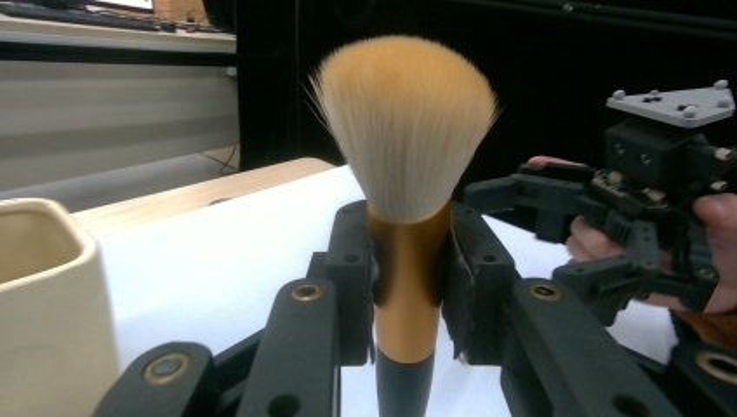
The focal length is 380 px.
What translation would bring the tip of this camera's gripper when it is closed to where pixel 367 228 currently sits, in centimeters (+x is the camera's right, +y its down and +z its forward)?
(-1.0, -0.3, -2.3)

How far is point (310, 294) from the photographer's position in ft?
0.234

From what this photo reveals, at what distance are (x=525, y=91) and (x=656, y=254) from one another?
99.8cm

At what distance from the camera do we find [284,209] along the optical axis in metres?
0.478

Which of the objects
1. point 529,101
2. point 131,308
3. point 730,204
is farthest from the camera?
point 529,101

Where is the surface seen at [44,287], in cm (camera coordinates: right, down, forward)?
(-13.9, 3.4, 16.0)

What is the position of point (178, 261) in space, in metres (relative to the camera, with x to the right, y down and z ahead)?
(-0.178, 0.050, 0.351)

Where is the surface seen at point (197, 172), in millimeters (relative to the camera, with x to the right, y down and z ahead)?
(-835, -173, 1827)

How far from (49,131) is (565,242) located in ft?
4.973

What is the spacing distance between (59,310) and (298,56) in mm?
1345

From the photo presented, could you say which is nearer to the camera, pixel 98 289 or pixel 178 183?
pixel 98 289

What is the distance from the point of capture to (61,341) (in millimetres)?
175

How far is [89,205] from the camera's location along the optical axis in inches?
57.74

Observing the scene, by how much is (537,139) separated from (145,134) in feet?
4.659

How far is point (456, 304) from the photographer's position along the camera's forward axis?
0.277ft

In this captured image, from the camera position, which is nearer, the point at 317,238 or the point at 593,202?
the point at 593,202

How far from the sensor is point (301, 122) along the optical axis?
152.1 centimetres

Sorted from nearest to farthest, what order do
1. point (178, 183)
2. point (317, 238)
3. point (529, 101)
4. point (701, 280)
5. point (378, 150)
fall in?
point (378, 150) → point (701, 280) → point (317, 238) → point (529, 101) → point (178, 183)

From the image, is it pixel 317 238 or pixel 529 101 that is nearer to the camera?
pixel 317 238

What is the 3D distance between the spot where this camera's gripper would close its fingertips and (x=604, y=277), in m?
0.128

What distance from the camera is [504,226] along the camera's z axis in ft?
1.775

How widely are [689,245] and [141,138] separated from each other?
167.3cm

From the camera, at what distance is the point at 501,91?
1.112 meters

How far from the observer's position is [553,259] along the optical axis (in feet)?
1.553

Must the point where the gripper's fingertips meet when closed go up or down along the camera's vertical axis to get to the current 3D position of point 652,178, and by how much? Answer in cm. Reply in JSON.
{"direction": "up", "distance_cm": 2.5}

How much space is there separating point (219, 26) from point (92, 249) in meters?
2.014

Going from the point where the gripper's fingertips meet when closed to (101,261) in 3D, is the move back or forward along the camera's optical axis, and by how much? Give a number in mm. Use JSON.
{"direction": "forward", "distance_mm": 68}
